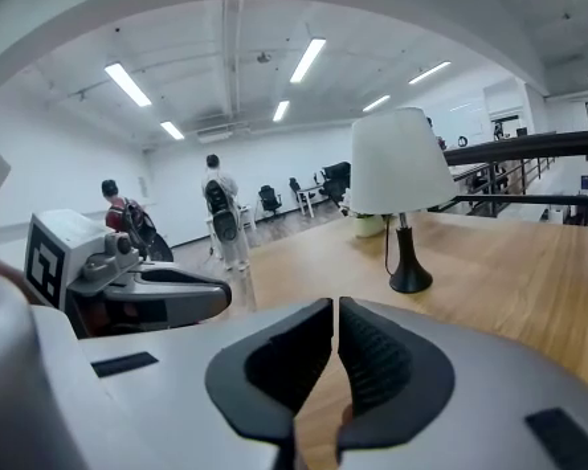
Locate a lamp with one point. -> (400, 167)
